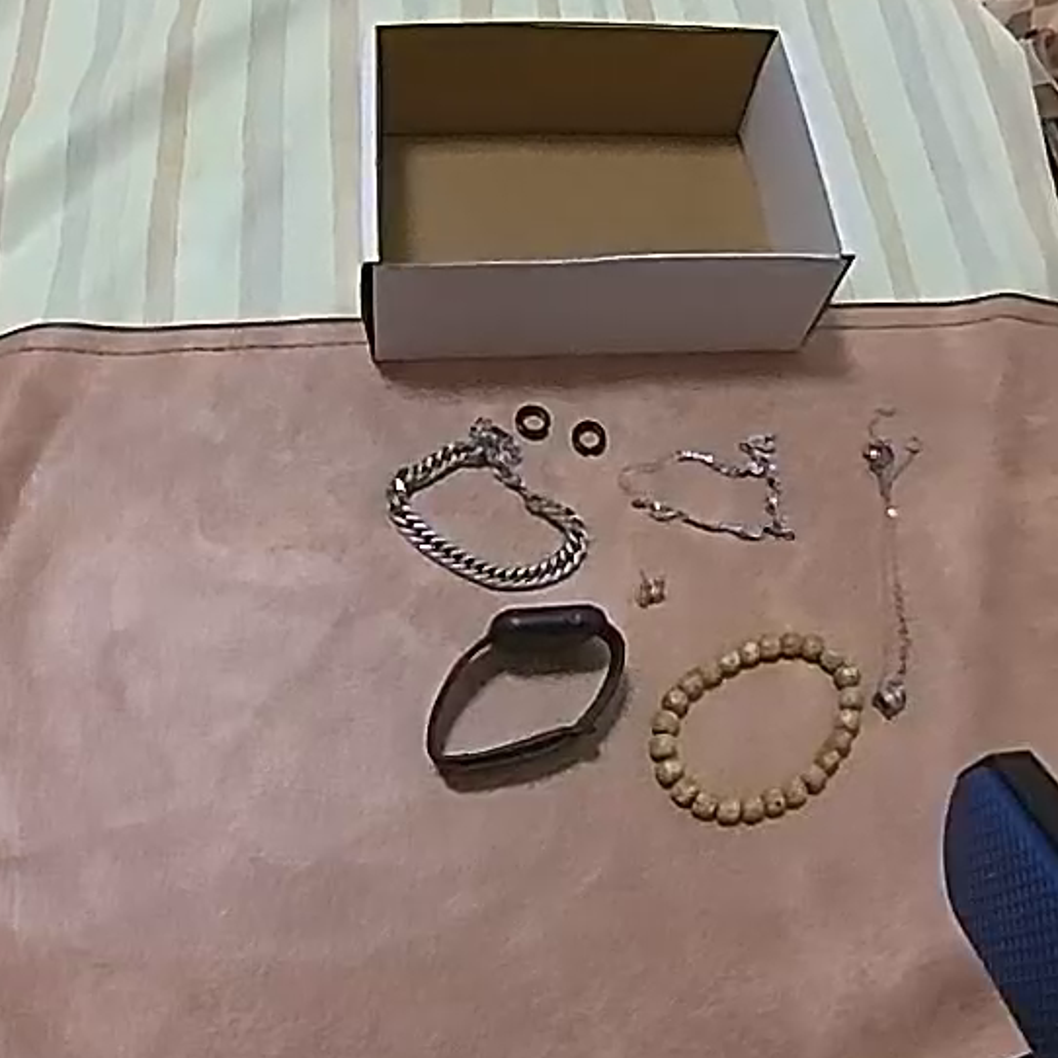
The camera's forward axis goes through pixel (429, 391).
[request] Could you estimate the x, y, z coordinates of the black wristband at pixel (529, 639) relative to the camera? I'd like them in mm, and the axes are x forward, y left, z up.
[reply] (418, -29, -82)
